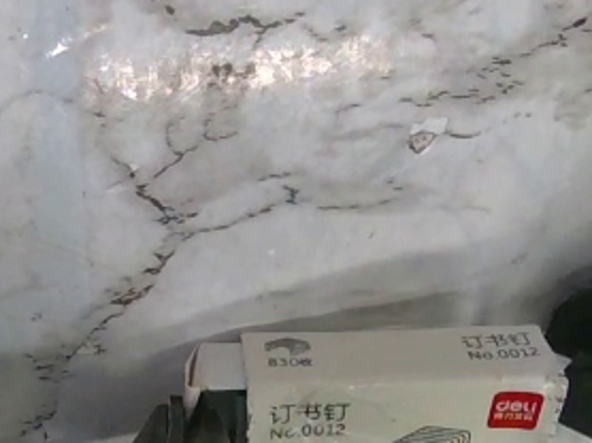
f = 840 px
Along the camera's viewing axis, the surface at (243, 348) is 5.6 inches out.
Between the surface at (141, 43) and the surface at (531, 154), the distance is 3.0 inches.
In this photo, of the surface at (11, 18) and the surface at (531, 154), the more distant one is the surface at (531, 154).
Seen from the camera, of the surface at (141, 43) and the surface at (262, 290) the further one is the surface at (262, 290).
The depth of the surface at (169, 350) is 5.7 inches.
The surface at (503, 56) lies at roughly 5.7 inches from the camera.
